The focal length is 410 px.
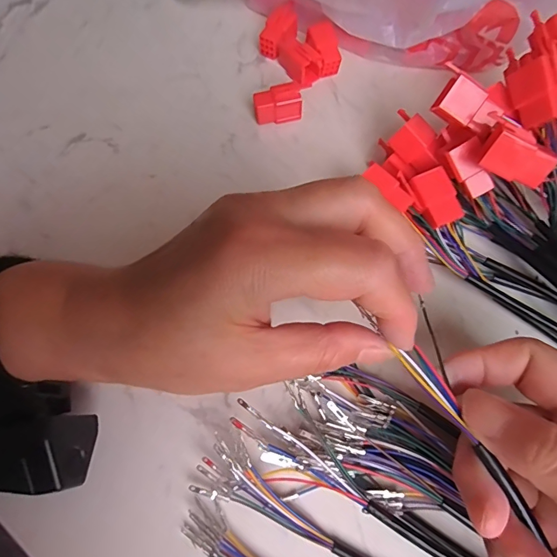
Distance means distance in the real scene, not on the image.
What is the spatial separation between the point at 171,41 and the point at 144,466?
292 millimetres

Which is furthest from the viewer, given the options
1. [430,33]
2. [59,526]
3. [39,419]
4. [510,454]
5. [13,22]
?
[13,22]

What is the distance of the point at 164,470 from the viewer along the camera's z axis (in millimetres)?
198

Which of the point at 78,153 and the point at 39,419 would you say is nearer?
the point at 39,419

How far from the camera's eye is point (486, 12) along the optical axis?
9.45 inches

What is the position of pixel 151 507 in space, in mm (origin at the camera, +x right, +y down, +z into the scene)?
(-60, 108, 192)

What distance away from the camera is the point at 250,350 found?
0.144 m

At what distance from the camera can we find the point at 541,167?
188 mm

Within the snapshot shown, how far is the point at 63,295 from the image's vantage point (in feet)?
0.515

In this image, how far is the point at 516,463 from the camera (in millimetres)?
133

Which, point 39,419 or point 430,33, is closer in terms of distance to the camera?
point 39,419

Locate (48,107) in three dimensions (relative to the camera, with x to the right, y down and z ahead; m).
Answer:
(-0.159, -0.118, 0.280)

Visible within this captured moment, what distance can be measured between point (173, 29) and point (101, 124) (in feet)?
0.330

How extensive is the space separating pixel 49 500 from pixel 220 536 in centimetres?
8.1

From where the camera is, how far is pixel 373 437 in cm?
19.4

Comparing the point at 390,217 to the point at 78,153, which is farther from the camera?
the point at 78,153

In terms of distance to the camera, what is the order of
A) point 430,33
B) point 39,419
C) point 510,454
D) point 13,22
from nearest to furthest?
point 510,454
point 39,419
point 430,33
point 13,22

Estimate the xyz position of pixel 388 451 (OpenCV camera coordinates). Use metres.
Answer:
(0.052, 0.081, 0.191)

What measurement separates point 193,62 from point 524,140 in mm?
229

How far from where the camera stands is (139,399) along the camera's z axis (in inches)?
8.20

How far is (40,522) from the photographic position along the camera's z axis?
18.5cm

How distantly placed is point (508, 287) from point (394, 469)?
0.120 m

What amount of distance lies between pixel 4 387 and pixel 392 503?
0.173m
